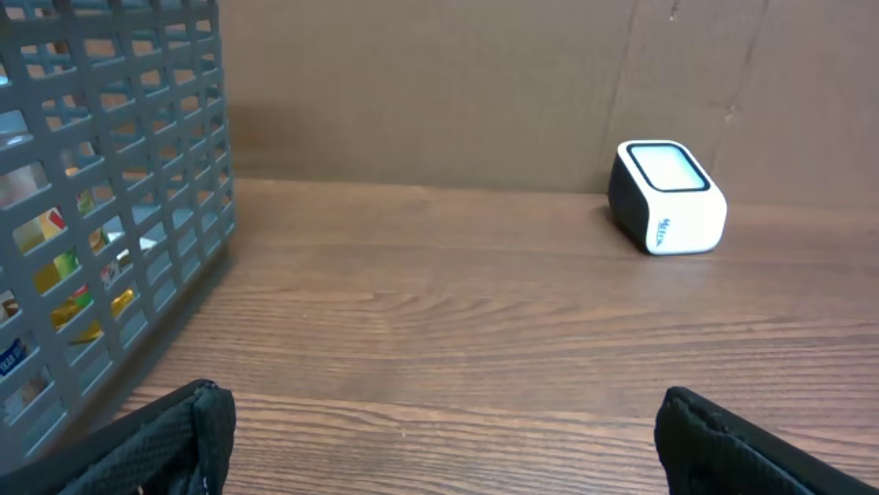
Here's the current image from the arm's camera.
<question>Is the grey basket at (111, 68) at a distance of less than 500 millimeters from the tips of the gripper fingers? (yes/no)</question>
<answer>yes</answer>
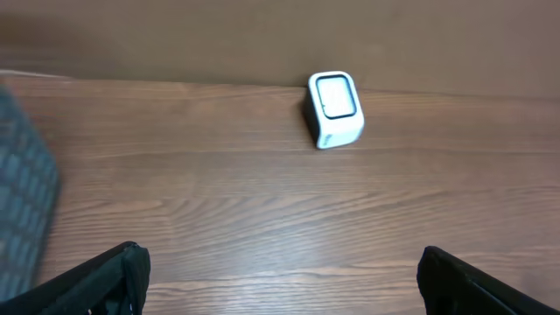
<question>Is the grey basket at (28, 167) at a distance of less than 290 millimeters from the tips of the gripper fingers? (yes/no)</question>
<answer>no</answer>
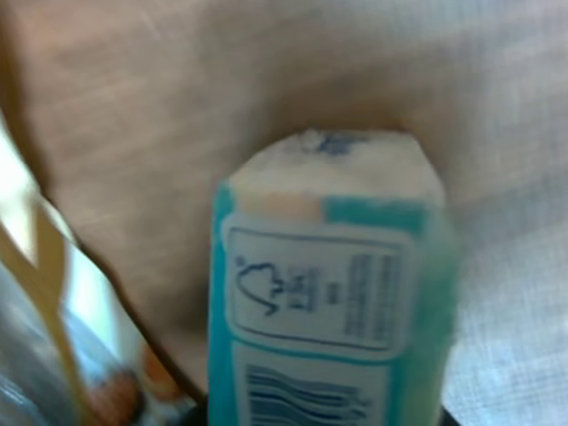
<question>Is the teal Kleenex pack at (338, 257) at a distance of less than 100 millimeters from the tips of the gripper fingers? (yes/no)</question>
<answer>yes</answer>
